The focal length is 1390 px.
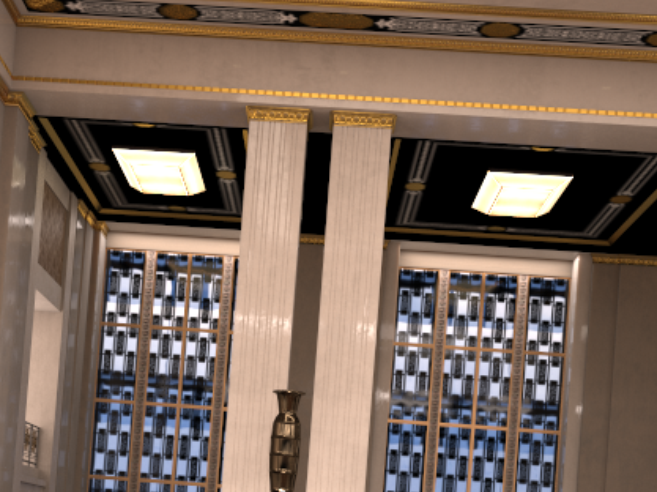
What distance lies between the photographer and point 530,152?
19092 mm

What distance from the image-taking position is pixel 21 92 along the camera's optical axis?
17.3 metres

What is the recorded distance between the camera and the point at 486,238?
23762 millimetres

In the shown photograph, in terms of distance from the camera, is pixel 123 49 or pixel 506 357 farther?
pixel 506 357

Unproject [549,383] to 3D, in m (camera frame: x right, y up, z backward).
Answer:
(3.79, -2.37, -24.12)

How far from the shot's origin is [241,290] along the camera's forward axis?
16928 mm

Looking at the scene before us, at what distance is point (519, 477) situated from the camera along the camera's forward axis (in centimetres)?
2377

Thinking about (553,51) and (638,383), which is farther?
(638,383)

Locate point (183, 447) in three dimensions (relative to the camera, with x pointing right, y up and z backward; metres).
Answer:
(-2.50, -3.43, -23.81)

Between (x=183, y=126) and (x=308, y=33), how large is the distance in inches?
96.4

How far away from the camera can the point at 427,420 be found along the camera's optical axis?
2396 centimetres

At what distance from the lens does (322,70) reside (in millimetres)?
17347

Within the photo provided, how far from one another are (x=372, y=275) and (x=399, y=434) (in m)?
7.52

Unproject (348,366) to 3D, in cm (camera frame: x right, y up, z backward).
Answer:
(25, -144, -1675)

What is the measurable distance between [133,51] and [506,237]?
8.58 metres

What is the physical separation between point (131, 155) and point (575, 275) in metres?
8.25

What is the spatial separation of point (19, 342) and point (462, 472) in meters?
8.68

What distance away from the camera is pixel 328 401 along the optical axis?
54.7ft

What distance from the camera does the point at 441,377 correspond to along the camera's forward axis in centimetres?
2411

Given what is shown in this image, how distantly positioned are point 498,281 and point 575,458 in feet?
11.0

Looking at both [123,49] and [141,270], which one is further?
[141,270]
